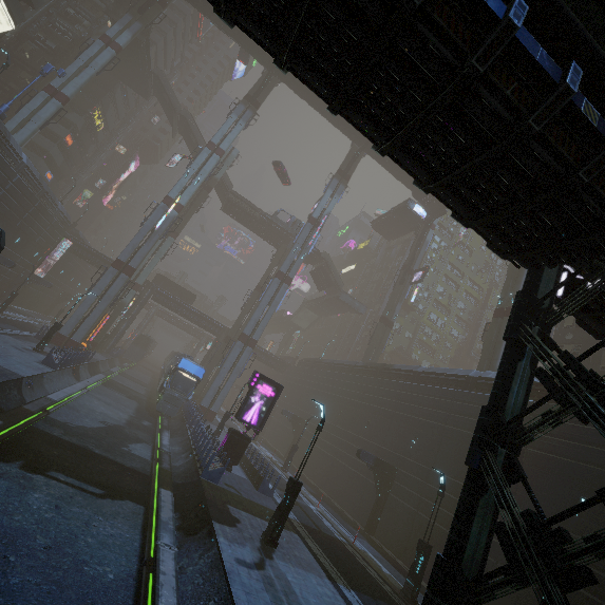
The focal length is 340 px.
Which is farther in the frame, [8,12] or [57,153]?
[57,153]

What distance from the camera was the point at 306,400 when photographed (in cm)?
4690

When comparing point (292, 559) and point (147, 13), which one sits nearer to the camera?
point (292, 559)

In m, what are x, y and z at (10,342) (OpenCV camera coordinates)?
(-20.51, 2.79, 24.19)

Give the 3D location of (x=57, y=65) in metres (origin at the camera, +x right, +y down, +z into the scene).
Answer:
(-33.46, -32.40, 46.06)

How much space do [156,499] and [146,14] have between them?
51547 mm

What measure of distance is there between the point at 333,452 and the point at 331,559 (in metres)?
19.4

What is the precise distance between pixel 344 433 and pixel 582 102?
111ft

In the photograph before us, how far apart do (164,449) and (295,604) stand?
41.4ft

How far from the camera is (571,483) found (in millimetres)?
16638

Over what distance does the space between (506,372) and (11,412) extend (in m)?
17.8

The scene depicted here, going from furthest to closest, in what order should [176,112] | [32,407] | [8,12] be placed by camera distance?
[176,112]
[8,12]
[32,407]

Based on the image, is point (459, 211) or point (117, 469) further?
point (117, 469)

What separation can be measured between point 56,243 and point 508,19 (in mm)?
56537

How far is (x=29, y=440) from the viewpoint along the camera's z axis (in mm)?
14242

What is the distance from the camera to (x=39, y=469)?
12.5 meters

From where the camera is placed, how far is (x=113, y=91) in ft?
183

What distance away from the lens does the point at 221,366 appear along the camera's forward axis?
38740mm

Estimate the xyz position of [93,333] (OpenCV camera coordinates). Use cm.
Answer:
(-2344, 339, 3850)

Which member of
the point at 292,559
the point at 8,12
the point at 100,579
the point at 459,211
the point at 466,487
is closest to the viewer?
the point at 466,487

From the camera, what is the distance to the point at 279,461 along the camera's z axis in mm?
35970

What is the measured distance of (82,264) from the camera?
6124cm

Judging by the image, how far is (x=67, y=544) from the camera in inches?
377
